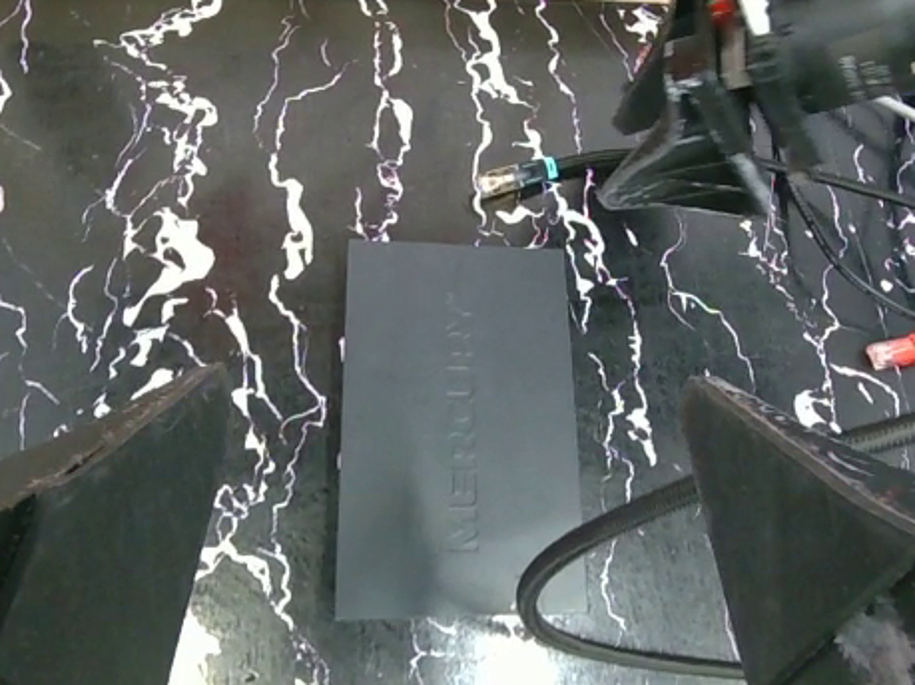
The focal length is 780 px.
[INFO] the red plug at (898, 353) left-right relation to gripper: right
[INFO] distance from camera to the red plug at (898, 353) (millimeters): 390
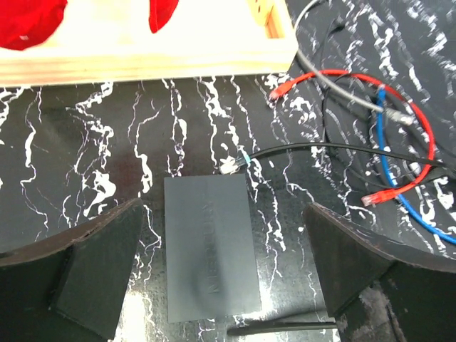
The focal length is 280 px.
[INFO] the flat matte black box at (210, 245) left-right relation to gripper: left
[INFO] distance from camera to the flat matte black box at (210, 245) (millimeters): 311
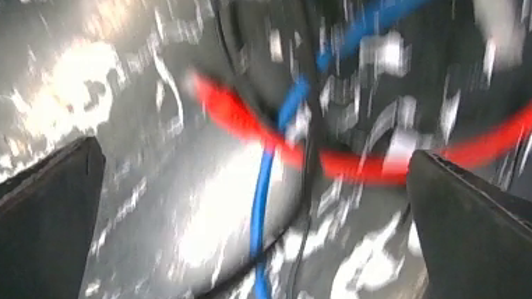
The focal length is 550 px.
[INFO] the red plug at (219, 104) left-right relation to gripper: left
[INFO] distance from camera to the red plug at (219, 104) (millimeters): 269
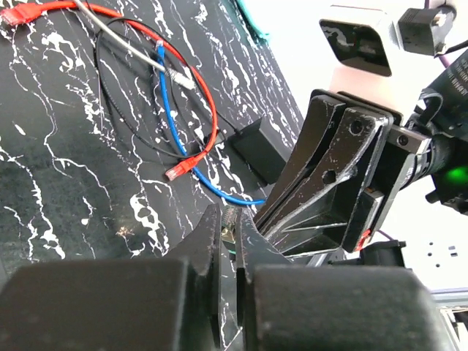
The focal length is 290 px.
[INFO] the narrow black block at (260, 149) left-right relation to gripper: right
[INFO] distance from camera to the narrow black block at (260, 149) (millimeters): 458
